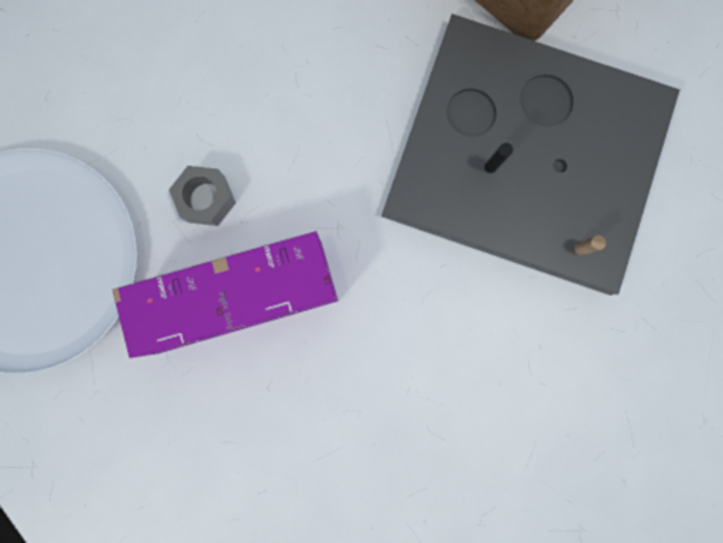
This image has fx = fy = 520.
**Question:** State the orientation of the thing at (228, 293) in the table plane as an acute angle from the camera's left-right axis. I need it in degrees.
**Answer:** 16 deg

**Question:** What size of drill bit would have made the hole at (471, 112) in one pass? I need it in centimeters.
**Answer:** 3 cm

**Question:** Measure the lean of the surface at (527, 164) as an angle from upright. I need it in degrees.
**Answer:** 90 deg

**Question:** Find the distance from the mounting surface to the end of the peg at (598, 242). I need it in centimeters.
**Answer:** 2 cm

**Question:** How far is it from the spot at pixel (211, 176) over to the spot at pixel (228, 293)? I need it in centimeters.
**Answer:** 8 cm

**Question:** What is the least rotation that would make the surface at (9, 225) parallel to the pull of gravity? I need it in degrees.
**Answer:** 90 deg

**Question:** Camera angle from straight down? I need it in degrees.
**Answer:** 5 deg

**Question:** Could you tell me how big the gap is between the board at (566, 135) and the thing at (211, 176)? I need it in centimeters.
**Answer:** 9 cm

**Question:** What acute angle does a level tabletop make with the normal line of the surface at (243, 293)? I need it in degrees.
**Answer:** 90 deg

